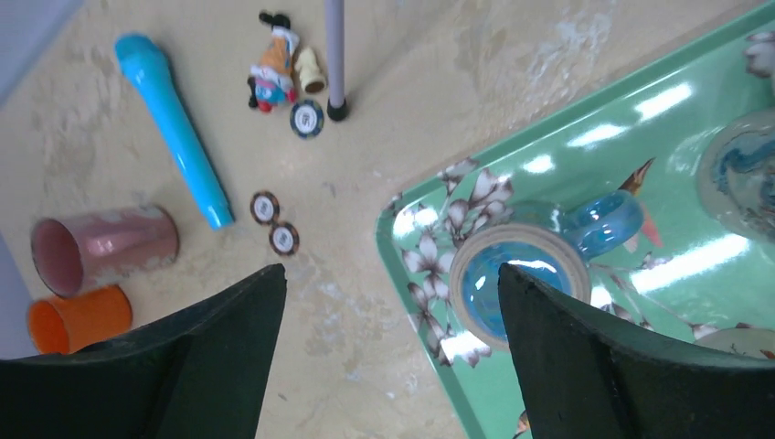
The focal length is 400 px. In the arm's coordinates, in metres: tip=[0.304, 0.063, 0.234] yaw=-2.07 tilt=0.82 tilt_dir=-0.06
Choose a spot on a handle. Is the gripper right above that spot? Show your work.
Handle: pixel (606, 219)
Going straight down, the gripper lands at: (463, 252)
Error right in the image ≈ 0.081 m
Error up in the image ≈ 0.021 m
Image right, in the arm's axes = (cos(yaw), sin(yaw)) = (cos(-2.07), sin(-2.07)) = (-0.479, -0.878)
Image up, in the arm's axes = (-sin(yaw), cos(yaw)) = (0.878, -0.479)
Move = error right × image right + error up × image up = 0.081 × (-0.479, -0.878) + 0.021 × (0.878, -0.479) = (-0.020, -0.081) m
Goal = tip + move = (0.304, 0.063) + (-0.020, -0.081) = (0.284, -0.018) m
Length of the move = √((-0.020)² + (-0.081)²) = 0.083 m
Lined up (within 0.02 m)? 0.083 ≥ 0.02, so no
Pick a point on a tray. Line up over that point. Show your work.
Tray: pixel (625, 141)
Going straight down, the gripper lands at: (463, 252)
Error right in the image ≈ 0.098 m
Error up in the image ≈ 0.076 m
Image right, in the arm's axes = (cos(yaw), sin(yaw)) = (cos(-2.07), sin(-2.07)) = (-0.479, -0.878)
Image up, in the arm's axes = (-sin(yaw), cos(yaw)) = (0.878, -0.479)
Move = error right × image right + error up × image up = 0.098 × (-0.479, -0.878) + 0.076 × (0.878, -0.479) = (0.020, -0.122) m
Goal = tip + move = (0.304, 0.063) + (0.020, -0.122) = (0.324, -0.059) m
Length of the move = √(0.020² + (-0.122)²) = 0.124 m
Already lined up (within 0.02 m)? 0.124 ≥ 0.02, so no
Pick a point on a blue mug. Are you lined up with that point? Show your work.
Blue mug: pixel (550, 240)
Going straight down, the gripper lands at: (463, 252)
Error right in the image ≈ 0.051 m
Error up in the image ≈ 0.011 m
Image right, in the arm's axes = (cos(yaw), sin(yaw)) = (cos(-2.07), sin(-2.07)) = (-0.479, -0.878)
Image up, in the arm's axes = (-sin(yaw), cos(yaw)) = (0.878, -0.479)
Move = error right × image right + error up × image up = 0.051 × (-0.479, -0.878) + 0.011 × (0.878, -0.479) = (-0.015, -0.050) m
Goal = tip + move = (0.304, 0.063) + (-0.015, -0.050) = (0.289, 0.013) m
Length of the move = √((-0.015)² + (-0.050)²) = 0.052 m
Lined up (within 0.02 m)? 0.052 ≥ 0.02, so no
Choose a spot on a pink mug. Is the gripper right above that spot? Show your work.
Pink mug: pixel (100, 246)
Going straight down, the gripper lands at: (463, 252)
Error right in the image ≈ -0.380 m
Error up in the image ≈ -0.020 m
Image right, in the arm's axes = (cos(yaw), sin(yaw)) = (cos(-2.07), sin(-2.07)) = (-0.479, -0.878)
Image up, in the arm's axes = (-sin(yaw), cos(yaw)) = (0.878, -0.479)
Move = error right × image right + error up × image up = -0.380 × (-0.479, -0.878) + (-0.020) × (0.878, -0.479) = (0.164, 0.343) m
Goal = tip + move = (0.304, 0.063) + (0.164, 0.343) = (0.468, 0.406) m
Length of the move = √(0.164² + 0.343²) = 0.380 m
Lined up (within 0.02 m)? 0.380 ≥ 0.02, so no
